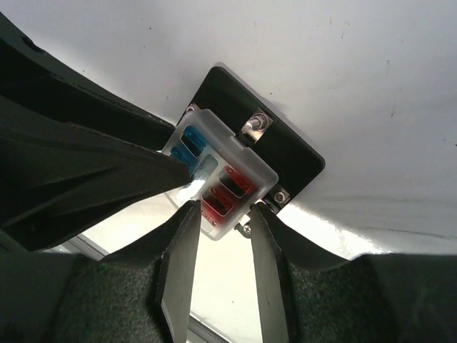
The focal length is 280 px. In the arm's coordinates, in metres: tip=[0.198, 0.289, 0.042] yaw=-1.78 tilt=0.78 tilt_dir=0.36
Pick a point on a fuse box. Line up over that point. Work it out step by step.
Fuse box: at (232, 178)
Going straight down, the gripper lands at: (224, 204)
Offset right in the image ≈ 0.005 m
Offset up in the image ≈ 0.014 m
Image right, in the arm's axes = (cos(yaw), sin(yaw)) = (cos(-1.78), sin(-1.78)) = (-0.208, -0.978)
Image up, in the arm's axes = (-sin(yaw), cos(yaw)) = (0.978, -0.208)
Move = offset right · image right + offset up · image up = 0.005 · (-0.208, -0.978) + 0.014 · (0.978, -0.208) = (0.013, -0.008) m
New position = tip + move = (0.198, 0.289) + (0.013, -0.008) = (0.211, 0.281) m
Length of the move = √(0.013² + (-0.008)²) = 0.015 m
Lined up before the move (within 0.02 m)? 0.015 < 0.02, so yes
